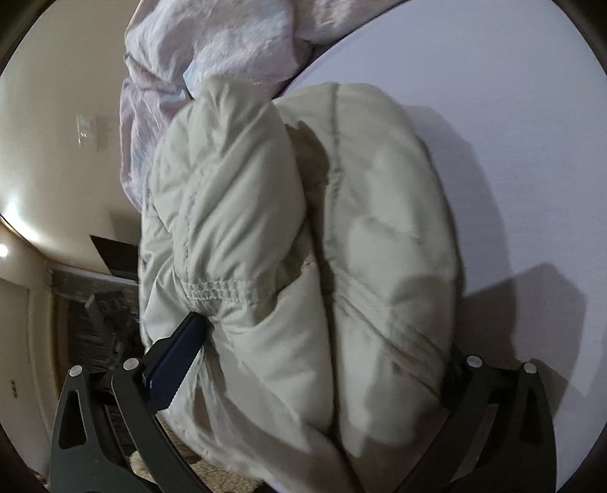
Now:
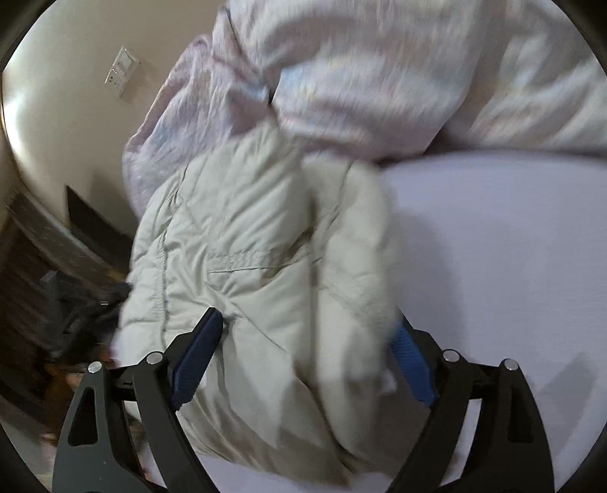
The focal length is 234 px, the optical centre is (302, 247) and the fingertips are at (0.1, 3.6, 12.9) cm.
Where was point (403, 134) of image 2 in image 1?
[270, 68]
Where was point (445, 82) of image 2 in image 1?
[271, 16]
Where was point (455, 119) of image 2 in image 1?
[300, 33]
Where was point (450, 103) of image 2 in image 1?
[283, 27]
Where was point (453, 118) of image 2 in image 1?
[297, 33]
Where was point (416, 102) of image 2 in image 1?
[261, 42]
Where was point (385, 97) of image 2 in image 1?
[242, 52]
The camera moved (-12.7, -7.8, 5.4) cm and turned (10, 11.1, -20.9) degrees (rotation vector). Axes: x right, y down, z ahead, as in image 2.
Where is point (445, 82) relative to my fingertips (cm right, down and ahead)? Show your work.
Match in image 1: (271, 16)
Lens distortion: too large to triangulate
Estimated depth ~ 16.3 cm
Right of the camera ~ 14.8 cm
Down from the camera ~ -17.1 cm
From the fingertips = (right, down, depth) - fingertips = (14.8, -17.1, 16.3) - (0.1, 3.6, 12.9) = (14.7, -20.7, 3.4) cm
Would closing now pinch that exact spot? no
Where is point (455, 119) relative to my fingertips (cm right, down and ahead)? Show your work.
Match in image 1: (300, 33)
Lens distortion: too large to triangulate
Estimated depth ~ 19.3 cm
Right of the camera ~ 17.3 cm
Down from the camera ~ -14.4 cm
From the fingertips = (right, down, depth) - fingertips = (17.3, -14.4, 19.3) - (0.1, 3.6, 12.9) = (17.2, -18.0, 6.4) cm
Would closing now pinch that exact spot? no
